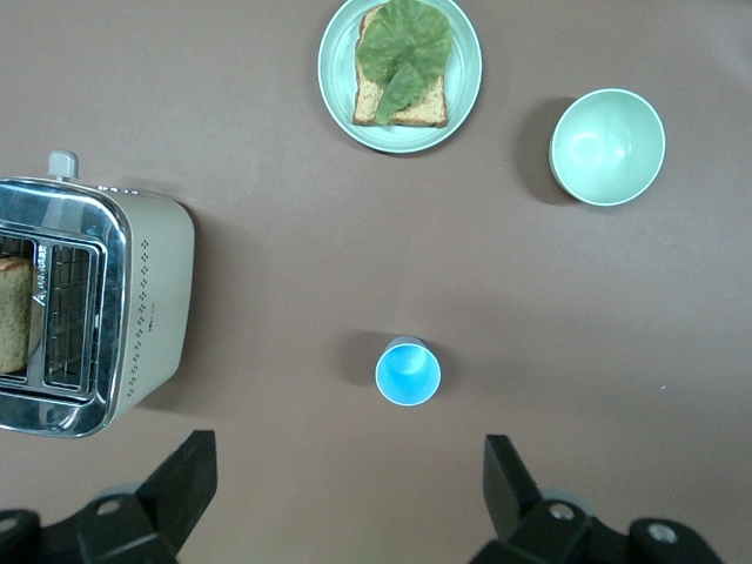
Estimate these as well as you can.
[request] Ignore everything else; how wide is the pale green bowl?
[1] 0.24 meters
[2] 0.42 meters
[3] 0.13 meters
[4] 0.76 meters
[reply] 3
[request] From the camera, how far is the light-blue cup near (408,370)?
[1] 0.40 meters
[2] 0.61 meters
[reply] 2
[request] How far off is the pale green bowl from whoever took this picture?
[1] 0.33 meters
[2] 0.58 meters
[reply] 2
